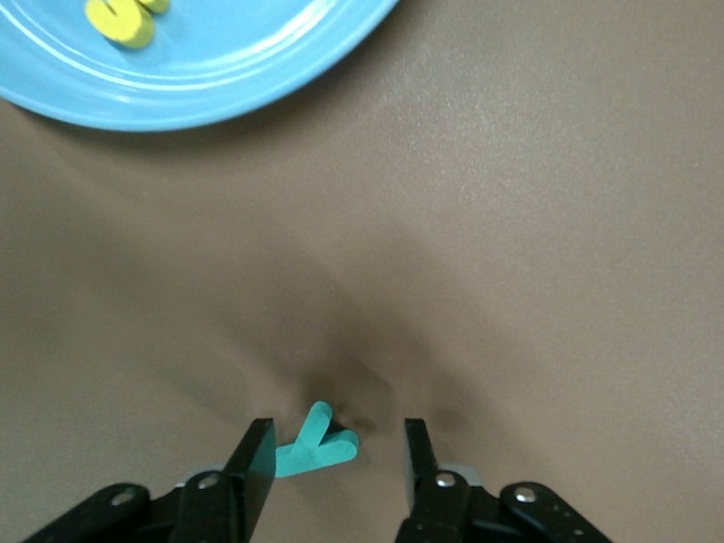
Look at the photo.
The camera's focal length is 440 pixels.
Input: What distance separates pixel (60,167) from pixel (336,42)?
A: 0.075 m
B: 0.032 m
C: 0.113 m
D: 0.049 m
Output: C: 0.113 m
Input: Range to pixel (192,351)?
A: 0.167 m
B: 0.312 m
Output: A: 0.167 m
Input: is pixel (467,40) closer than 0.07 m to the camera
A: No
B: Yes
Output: A: No
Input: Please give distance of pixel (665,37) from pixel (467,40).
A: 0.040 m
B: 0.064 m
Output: B: 0.064 m
